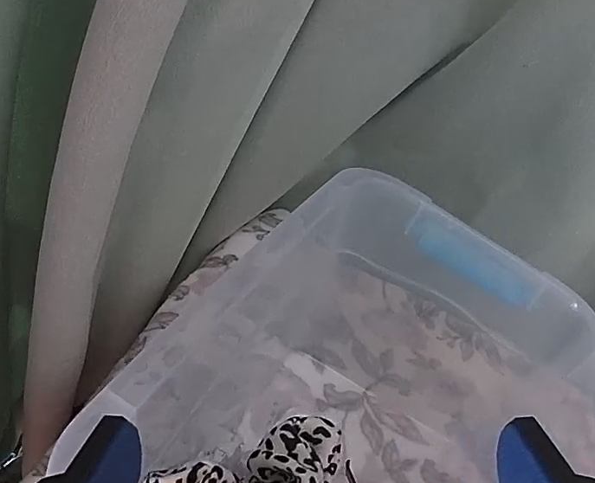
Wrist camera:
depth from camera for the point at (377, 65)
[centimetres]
I'd say 39.1 cm.

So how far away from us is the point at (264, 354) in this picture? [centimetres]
Estimated at 41.2 cm.

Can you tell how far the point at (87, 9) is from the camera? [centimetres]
The depth is 26.4 cm.

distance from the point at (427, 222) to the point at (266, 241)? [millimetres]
About 139 mm, straight-line.

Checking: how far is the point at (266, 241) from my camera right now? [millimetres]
253 mm from the camera.

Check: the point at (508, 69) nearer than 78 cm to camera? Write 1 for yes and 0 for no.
1

